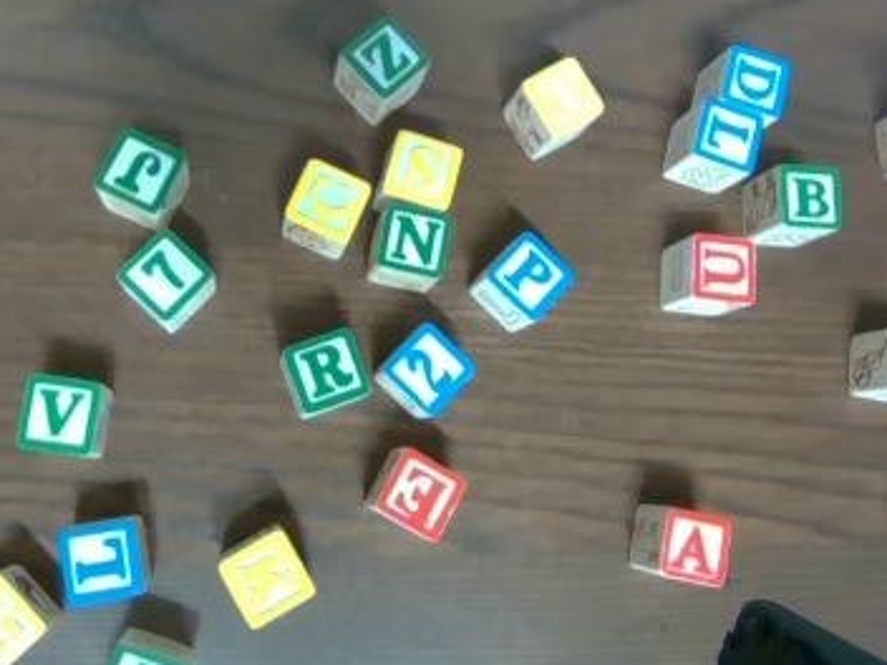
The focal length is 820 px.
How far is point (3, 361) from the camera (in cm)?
36.0
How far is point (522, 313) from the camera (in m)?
0.356
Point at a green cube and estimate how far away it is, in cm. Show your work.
Pixel: (142, 182)
Opposite edges: (124, 217), (163, 141)
Span in the image = sqrt((163 - 124)^2 + (217 - 141)^2) = 85 px
Real span: about 3.7 cm
Distance = focal length * real span / span in the image = 820 * 3.7 / 85 = 35.7 cm
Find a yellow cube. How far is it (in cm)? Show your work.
Pixel: (263, 573)
Opposite edges: (246, 542), (285, 612)
Span in the image = sqrt((285 - 246)^2 + (612 - 542)^2) = 80 px
Real span: about 3.2 cm
Distance = focal length * real span / span in the image = 820 * 3.2 / 80 = 32.8 cm
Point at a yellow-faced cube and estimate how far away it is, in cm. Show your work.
Pixel: (427, 159)
Opposite edges: (387, 167), (453, 189)
Span in the image = sqrt((453 - 387)^2 + (189 - 167)^2) = 70 px
Real span: about 3.1 cm
Distance = focal length * real span / span in the image = 820 * 3.1 / 70 = 36.3 cm
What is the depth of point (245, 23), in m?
0.391
